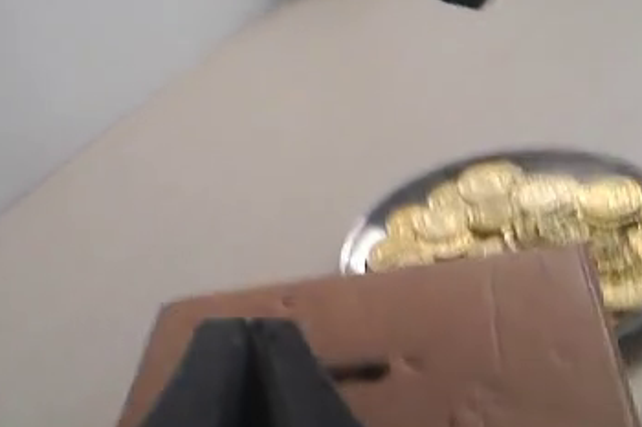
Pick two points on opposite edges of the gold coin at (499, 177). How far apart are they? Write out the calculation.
True span ≈ 4.1 cm
Endpoints: (460, 188), (522, 171)
Span in the image = √((522 - 460)² + (188 - 171)²) = 64 px
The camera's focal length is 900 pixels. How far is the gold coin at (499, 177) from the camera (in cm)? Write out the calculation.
Depth = focal length × true span / span in the image = 900 × 4.1 / 64 = 57.7 cm
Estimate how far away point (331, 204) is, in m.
0.656
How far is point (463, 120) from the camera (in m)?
0.696
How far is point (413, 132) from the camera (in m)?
0.704
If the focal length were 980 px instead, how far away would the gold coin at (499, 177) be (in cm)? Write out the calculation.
Depth = focal length × true span / span in the image = 980 × 4.1 / 64 = 62.8 cm
